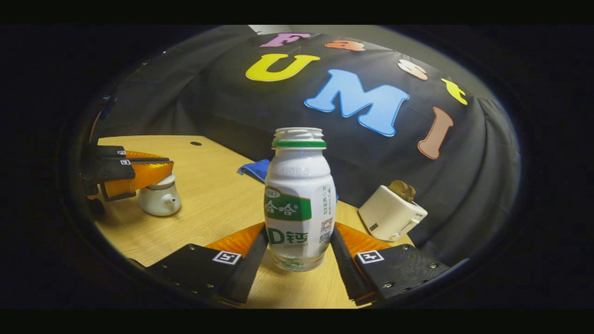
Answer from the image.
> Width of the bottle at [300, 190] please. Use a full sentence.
Edge to edge, the bottle at [300, 190] spans 5.5 cm.
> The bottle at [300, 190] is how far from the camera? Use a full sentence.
In this image, the depth of the bottle at [300, 190] is roughly 10.0 cm.
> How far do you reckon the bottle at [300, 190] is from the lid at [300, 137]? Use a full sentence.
The 3D distance between the bottle at [300, 190] and the lid at [300, 137] comes to 4.1 cm.
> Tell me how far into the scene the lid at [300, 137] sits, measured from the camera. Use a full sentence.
The z-distance from the camera to the lid at [300, 137] is 10.1 cm.
